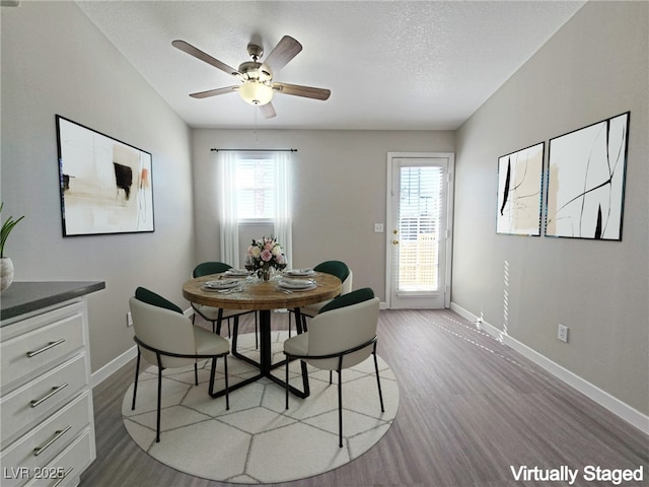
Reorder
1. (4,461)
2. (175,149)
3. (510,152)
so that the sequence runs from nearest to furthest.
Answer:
(4,461) < (510,152) < (175,149)

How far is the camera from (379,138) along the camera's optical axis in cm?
395

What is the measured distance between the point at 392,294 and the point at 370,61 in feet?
9.54

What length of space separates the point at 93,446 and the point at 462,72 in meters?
3.74

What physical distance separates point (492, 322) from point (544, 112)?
6.90 ft

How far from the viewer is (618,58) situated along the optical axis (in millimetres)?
1771

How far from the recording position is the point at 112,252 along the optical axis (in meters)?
2.29

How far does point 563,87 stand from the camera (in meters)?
2.17

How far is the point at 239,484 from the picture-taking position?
1331 millimetres

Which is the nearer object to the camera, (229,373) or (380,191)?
(229,373)

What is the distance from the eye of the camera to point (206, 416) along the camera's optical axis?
1.78 m

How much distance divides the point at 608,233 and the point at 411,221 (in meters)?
2.26

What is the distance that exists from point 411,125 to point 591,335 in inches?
117

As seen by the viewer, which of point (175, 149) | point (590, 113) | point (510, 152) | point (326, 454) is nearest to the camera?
point (326, 454)

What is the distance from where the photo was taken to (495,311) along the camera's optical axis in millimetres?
3055

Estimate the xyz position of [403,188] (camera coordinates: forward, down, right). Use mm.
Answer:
(3977, -781, 1110)

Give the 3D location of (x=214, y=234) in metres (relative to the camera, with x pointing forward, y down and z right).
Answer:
(3.96, -0.12, -1.55)

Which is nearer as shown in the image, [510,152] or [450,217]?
[510,152]

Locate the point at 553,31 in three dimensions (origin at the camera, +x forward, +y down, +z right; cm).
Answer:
(217, -163, 176)

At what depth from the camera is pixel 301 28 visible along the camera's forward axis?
2039 millimetres

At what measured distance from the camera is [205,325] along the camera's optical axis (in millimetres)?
3412

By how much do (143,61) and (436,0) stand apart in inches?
93.4

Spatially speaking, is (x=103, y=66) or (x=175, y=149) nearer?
(x=103, y=66)
